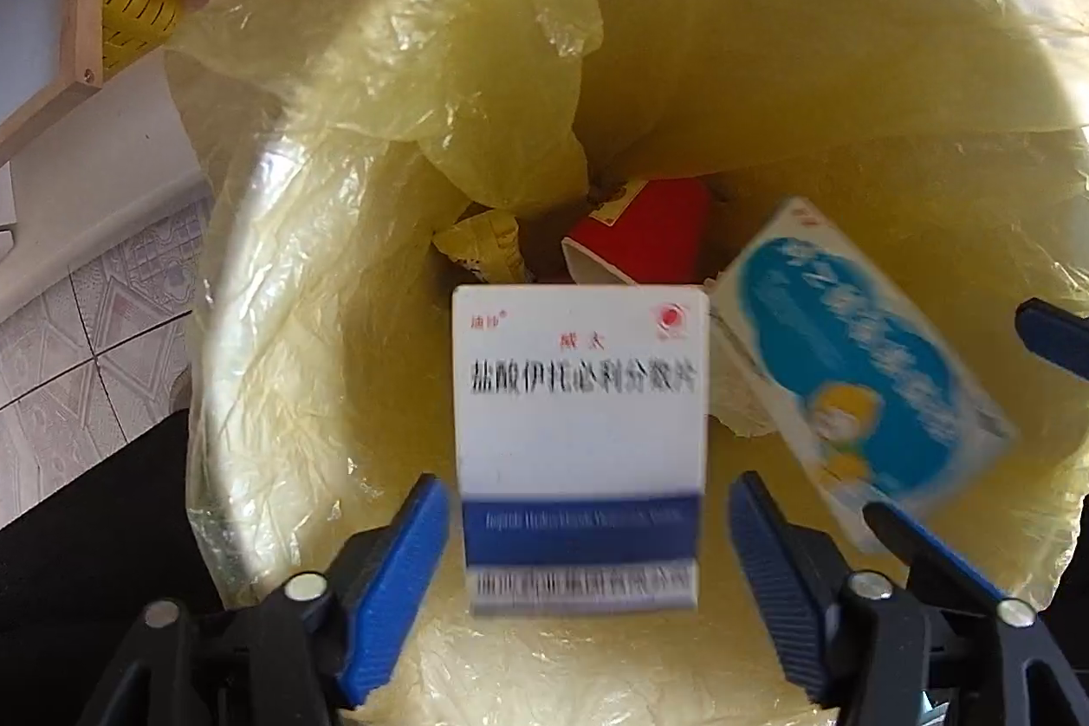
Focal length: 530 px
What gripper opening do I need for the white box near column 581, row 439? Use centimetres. 4.7 cm
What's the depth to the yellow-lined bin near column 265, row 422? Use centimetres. 7.9 cm
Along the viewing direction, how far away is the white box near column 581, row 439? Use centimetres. 9.4 cm
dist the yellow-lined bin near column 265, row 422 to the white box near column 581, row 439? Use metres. 0.057 m
